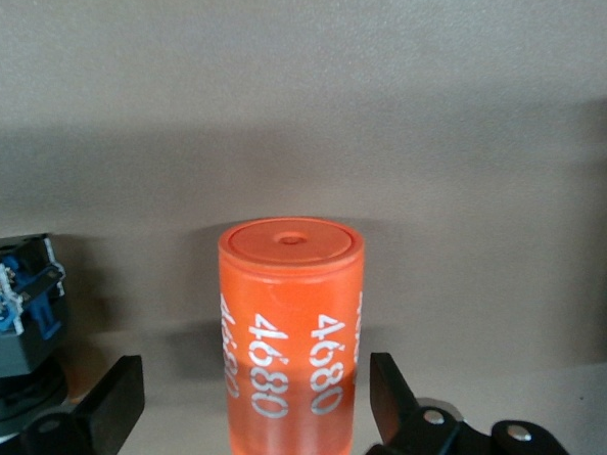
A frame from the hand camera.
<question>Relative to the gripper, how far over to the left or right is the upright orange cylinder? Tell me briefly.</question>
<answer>Just about 12 mm to the right.</answer>
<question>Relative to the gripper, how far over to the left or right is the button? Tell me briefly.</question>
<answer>Just about 77 mm to the left.</answer>
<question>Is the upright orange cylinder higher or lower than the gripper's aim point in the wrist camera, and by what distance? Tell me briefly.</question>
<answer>Target offset 41 mm up.</answer>
